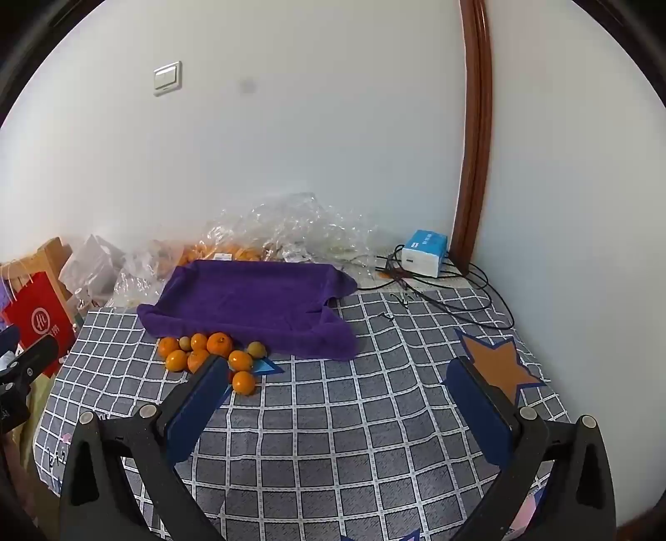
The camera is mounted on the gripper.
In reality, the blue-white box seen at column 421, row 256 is 0.092 metres wide.
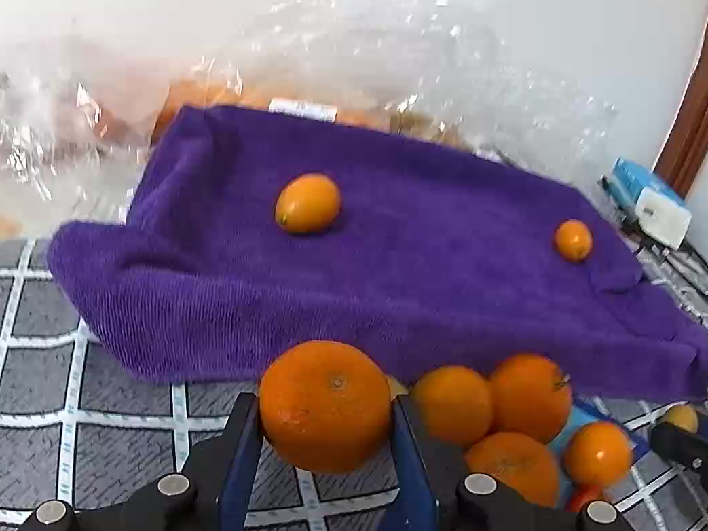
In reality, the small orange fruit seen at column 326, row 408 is 0.036 metres wide.
